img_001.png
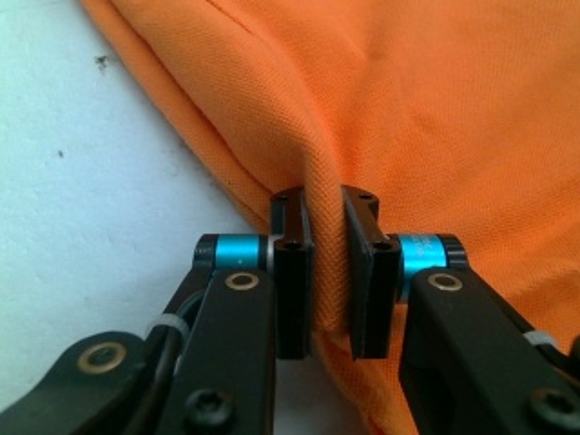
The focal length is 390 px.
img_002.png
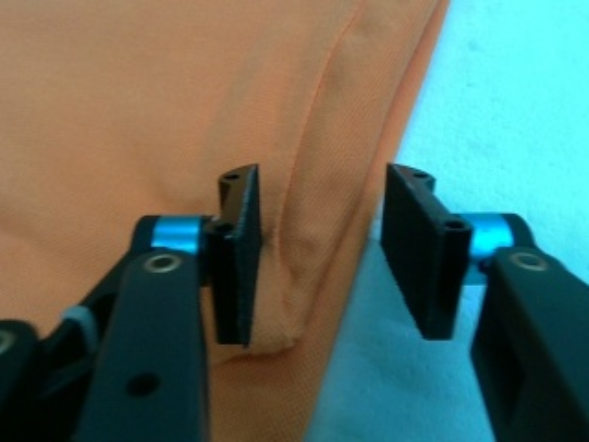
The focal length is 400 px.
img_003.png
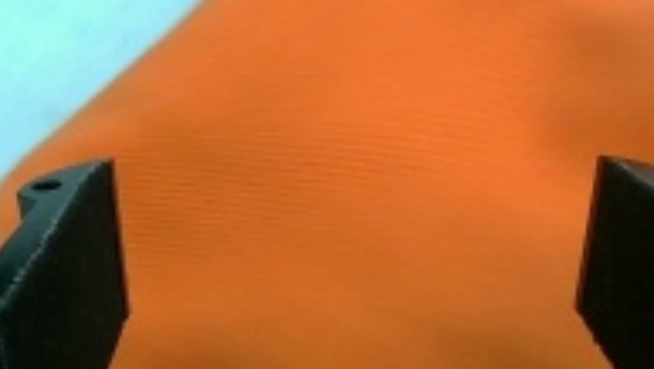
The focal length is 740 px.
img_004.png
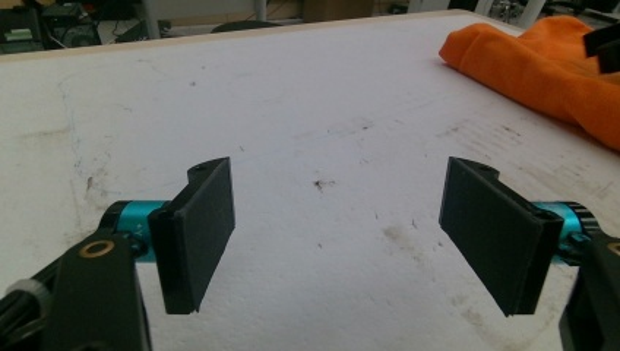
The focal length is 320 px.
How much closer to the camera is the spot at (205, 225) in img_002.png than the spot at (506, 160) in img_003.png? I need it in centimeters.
7.4 cm.
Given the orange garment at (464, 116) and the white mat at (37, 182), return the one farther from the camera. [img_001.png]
The orange garment.
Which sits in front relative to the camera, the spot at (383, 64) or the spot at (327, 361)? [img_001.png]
The spot at (327, 361).
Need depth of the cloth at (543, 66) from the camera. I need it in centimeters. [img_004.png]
27.5 cm.
